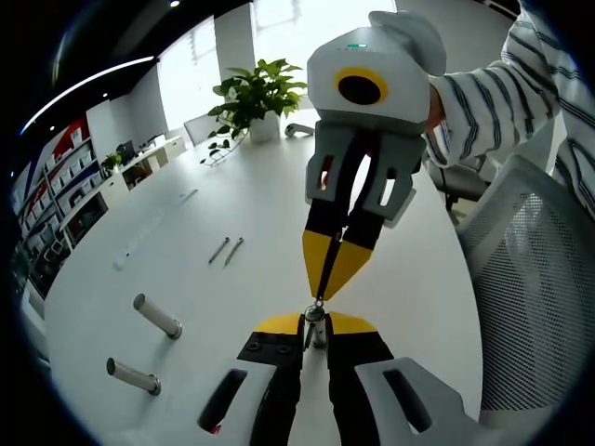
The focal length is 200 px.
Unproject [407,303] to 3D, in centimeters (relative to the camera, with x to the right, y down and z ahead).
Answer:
(10.0, 8.0, 17.7)

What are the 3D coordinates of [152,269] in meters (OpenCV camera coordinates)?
(-0.262, 0.071, 0.242)

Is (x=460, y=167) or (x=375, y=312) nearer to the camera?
(x=375, y=312)

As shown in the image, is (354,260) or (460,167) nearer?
(354,260)

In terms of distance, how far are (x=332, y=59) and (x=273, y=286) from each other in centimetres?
21.3

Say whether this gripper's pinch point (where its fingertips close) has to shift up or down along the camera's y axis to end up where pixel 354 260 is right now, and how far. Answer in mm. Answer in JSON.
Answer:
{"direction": "up", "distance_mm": 37}

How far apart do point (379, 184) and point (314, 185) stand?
0.145 feet

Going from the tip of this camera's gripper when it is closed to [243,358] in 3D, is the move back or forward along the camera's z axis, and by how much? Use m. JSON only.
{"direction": "back", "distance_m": 0.056}

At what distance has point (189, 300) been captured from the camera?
0.200 meters

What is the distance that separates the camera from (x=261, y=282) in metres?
0.219

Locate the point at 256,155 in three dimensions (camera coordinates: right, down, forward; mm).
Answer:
(-180, -233, 594)

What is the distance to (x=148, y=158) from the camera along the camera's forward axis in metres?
2.350

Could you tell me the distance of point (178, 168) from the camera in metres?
0.671

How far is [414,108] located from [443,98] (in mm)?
94

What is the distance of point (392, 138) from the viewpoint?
0.391 ft

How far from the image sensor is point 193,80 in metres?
2.133

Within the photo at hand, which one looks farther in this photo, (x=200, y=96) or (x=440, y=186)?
(x=200, y=96)

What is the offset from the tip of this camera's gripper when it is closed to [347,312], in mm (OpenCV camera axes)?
(32, 26, 64)

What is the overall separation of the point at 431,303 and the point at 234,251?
10.17 inches

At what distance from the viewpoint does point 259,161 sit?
0.544 metres

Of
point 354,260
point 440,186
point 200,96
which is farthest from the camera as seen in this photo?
point 200,96

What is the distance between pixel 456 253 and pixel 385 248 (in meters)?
0.107

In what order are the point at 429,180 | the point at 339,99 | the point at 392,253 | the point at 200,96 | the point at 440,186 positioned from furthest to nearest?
the point at 200,96, the point at 440,186, the point at 429,180, the point at 392,253, the point at 339,99

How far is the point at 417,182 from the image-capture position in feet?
1.196

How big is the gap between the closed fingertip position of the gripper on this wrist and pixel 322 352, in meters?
0.065

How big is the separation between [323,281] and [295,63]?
2.579m

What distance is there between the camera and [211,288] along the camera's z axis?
215 millimetres
